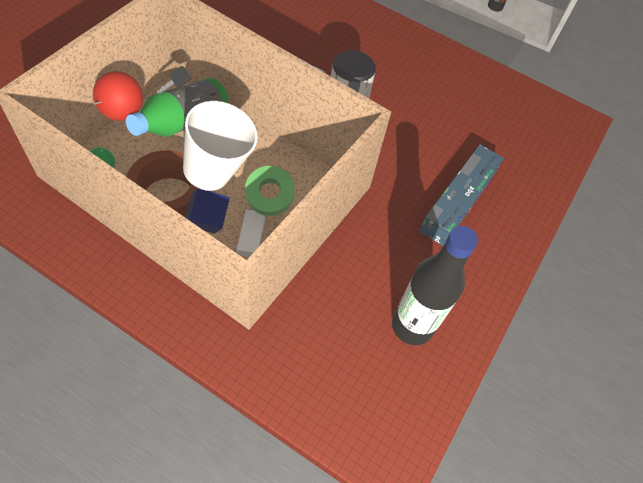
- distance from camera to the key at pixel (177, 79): 851 mm
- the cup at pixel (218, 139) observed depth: 794 mm
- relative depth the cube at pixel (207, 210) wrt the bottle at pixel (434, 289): 112 mm
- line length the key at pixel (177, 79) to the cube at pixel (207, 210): 211 mm
